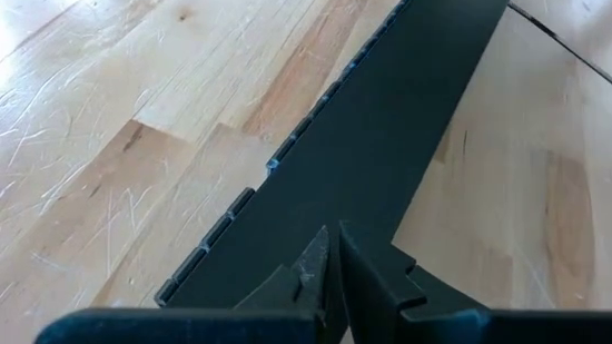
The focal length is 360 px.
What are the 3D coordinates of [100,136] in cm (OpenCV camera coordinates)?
(-10.9, -1.9, 18.9)

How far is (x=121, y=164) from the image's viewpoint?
0.600ft

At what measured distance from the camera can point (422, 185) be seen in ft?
0.686

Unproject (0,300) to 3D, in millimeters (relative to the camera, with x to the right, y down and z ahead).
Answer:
(-122, 51, 140)

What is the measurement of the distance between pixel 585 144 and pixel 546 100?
42mm

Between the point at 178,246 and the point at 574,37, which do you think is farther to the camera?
the point at 574,37

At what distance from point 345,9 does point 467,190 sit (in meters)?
0.177

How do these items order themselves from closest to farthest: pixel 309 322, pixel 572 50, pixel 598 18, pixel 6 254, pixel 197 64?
pixel 309 322
pixel 6 254
pixel 197 64
pixel 572 50
pixel 598 18

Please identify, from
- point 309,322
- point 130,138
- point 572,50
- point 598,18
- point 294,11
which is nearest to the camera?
point 309,322

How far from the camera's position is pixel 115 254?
15.8cm

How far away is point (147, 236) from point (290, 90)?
4.87 inches

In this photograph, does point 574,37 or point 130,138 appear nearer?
point 130,138

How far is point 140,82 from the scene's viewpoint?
21.4 cm

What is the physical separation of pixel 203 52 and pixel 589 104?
294 mm

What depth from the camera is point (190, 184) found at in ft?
0.602

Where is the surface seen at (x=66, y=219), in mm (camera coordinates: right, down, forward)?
(-110, 22, 162)

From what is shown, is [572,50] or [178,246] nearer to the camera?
[178,246]

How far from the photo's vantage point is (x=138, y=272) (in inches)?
6.13

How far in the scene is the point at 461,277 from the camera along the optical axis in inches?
7.14

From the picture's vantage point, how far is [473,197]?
211mm

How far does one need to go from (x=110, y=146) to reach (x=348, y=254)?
0.155m

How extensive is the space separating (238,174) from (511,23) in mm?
295

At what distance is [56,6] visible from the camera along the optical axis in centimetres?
23.8
